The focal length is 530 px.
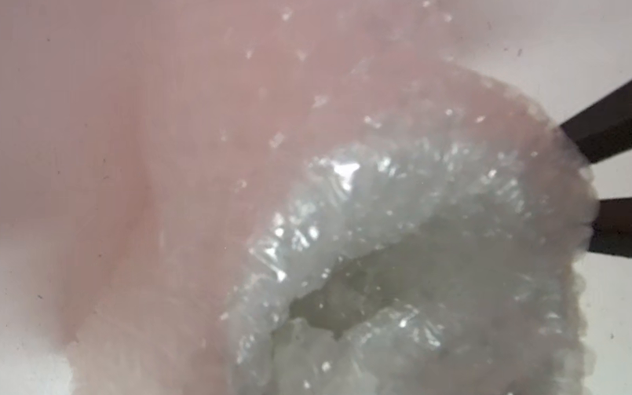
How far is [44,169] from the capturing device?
153 mm

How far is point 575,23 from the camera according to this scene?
11.26 inches

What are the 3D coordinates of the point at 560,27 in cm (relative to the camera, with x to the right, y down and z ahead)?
(10.8, -7.3, 28.0)

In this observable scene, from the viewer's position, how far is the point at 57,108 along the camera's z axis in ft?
0.510

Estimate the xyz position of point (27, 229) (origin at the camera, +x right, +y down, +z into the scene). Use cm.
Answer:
(-9.1, 0.9, 15.1)

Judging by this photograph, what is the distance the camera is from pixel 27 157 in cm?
15.0

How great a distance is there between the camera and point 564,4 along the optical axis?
0.923 ft

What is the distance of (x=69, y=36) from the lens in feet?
0.516

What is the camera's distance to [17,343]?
14.9 centimetres

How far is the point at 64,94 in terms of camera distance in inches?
6.16

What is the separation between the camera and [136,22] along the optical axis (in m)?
0.169
